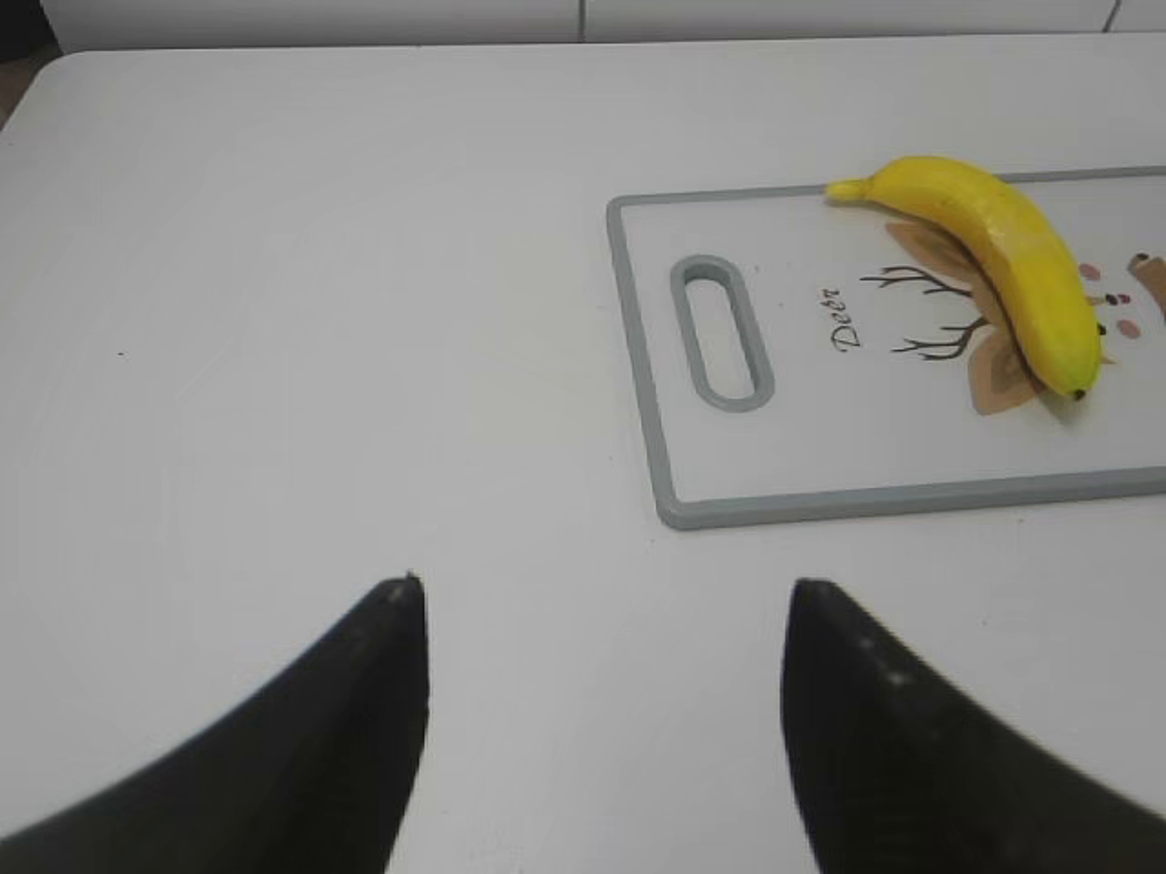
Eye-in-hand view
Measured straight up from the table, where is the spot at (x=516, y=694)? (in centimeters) 0.0
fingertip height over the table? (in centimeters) 22.4
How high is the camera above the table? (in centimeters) 33.8
